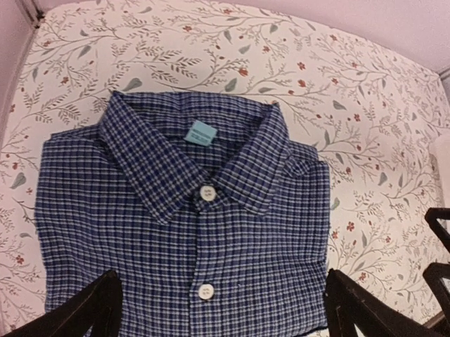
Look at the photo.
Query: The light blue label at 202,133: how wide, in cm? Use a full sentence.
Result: The true width of the light blue label at 202,133 is 2.0 cm.
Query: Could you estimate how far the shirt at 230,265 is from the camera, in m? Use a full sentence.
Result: Looking through the camera, the shirt at 230,265 is about 0.178 m away.
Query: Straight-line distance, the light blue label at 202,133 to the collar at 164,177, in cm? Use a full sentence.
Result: The 3D distance between the light blue label at 202,133 and the collar at 164,177 comes to 4.7 cm.
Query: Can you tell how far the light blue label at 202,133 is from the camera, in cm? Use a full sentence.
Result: The camera sees the light blue label at 202,133 at a depth of 19.1 cm.
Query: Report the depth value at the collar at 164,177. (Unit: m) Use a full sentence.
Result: The collar at 164,177 sits 0.173 m from the camera.
